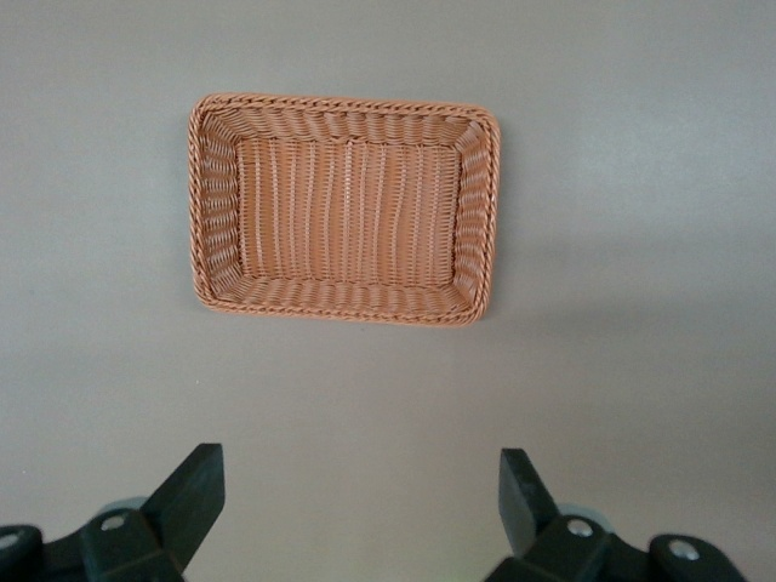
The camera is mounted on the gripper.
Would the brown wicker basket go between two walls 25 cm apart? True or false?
False
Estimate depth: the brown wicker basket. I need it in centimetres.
Around 59.1 cm
